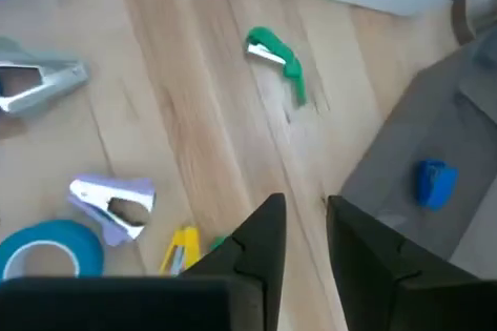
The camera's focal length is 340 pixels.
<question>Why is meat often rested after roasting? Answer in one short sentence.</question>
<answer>Resting helps the meat keep more of its juices when it is cut.</answer>
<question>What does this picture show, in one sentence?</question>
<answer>It shows a black gripper above a wooden surface with various small, colourful office-type items spread around.</answer>
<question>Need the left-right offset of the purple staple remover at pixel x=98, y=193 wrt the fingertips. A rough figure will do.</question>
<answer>left by 0.13 metres</answer>
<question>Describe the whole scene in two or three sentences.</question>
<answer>A wrist or hand-held camera looks down past two black gripper fingers at a light wooden surface. Scattered on it are a roll of blue tape, a purple staple remover, a yellow item, a green item with a whitish part, and a grey item at the left edge. On the right, a small blue object rests on a dark grey surface.</answer>
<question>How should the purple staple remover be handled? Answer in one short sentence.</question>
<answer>Hold it by its plastic sides and keep clear of the metal jaws.</answer>
